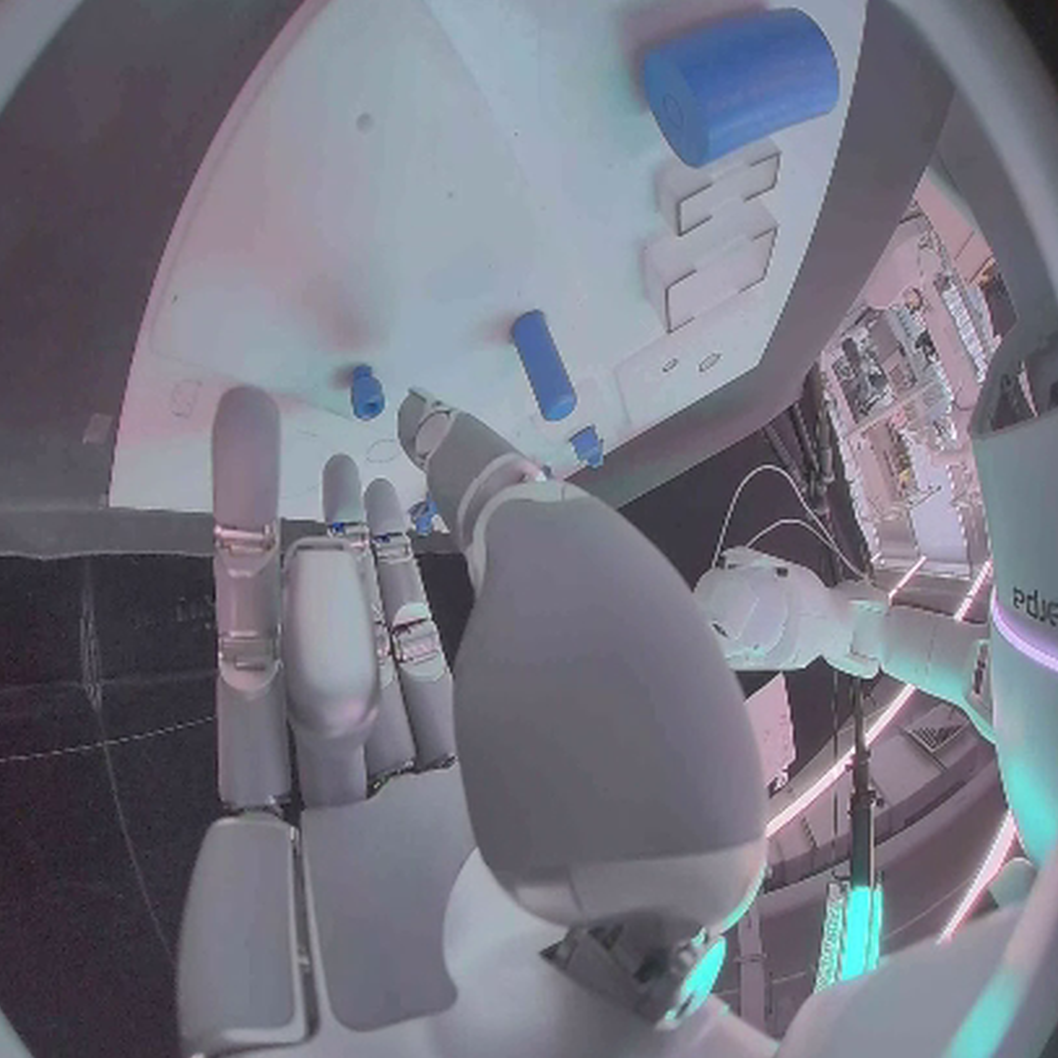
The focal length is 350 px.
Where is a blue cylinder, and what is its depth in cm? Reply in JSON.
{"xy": [544, 365], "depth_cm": 13.4}
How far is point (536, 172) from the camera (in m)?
0.091
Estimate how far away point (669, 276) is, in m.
0.129
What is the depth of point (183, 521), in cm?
18.9
